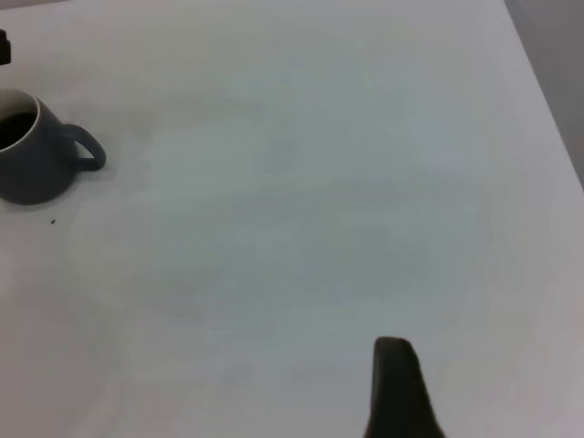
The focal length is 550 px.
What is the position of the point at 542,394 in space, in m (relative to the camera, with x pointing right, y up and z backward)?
(0.208, -0.139, -0.456)

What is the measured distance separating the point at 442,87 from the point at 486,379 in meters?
0.322

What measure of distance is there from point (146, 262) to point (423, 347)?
0.868 ft

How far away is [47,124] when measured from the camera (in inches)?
20.51

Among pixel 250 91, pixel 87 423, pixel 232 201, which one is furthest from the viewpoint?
pixel 250 91

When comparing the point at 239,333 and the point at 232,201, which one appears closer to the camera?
the point at 239,333

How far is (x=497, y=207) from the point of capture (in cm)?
54.4

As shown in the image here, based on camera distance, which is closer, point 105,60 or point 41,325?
point 41,325

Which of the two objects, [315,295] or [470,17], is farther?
[470,17]

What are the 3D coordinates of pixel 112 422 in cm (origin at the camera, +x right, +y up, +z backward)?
(-14.2, -16.2, -45.6)

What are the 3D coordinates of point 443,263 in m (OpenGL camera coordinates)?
(0.145, -0.037, -0.517)

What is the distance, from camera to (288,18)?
683mm

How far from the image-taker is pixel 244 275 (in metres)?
0.517

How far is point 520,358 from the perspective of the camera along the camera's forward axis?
0.471 metres

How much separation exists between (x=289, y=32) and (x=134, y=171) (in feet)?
0.839

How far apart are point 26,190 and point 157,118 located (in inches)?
6.13

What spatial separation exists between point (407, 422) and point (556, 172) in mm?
539

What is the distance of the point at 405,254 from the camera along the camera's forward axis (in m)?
0.522

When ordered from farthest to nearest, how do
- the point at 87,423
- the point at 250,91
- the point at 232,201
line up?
the point at 250,91 → the point at 232,201 → the point at 87,423

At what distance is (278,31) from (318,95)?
11.2cm

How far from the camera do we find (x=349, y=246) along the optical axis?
528mm

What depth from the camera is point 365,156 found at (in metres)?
0.579

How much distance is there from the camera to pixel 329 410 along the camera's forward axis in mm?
455
